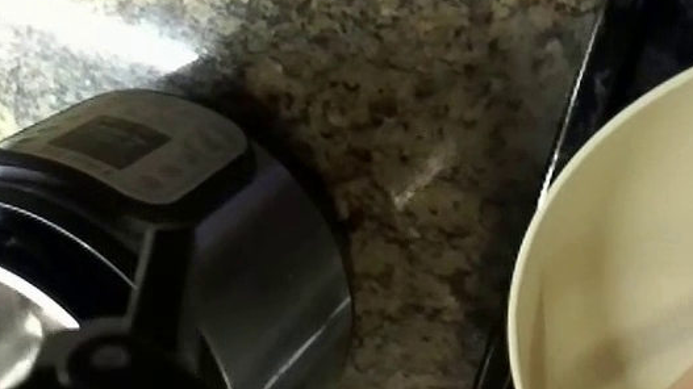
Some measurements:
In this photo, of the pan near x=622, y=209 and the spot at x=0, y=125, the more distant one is the spot at x=0, y=125.
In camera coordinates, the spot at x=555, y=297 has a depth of 460 mm.
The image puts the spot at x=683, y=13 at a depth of 422 mm.
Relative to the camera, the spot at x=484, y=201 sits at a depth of 552 mm.
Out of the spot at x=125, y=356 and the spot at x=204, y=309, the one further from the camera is the spot at x=204, y=309.
